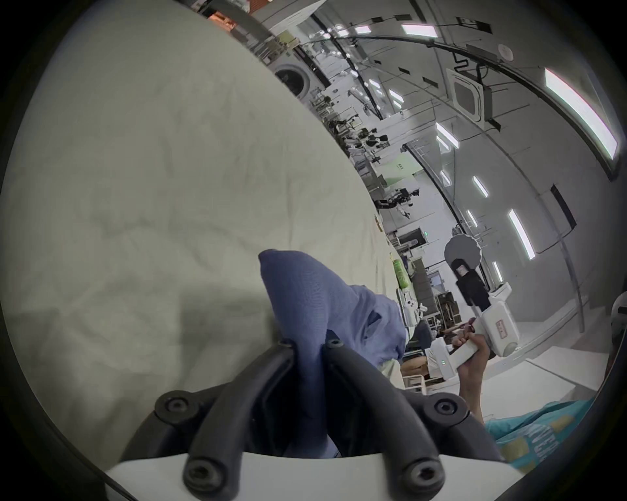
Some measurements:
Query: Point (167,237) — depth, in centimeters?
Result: 9.3 cm.
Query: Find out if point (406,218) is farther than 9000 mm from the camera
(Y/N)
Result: N.
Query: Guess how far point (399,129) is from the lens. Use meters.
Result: 5.635 m.
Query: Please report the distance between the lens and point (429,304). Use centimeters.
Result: 293.1 cm.
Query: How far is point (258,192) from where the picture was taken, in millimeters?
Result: 191 mm.
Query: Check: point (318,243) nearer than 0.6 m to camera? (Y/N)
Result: Y.
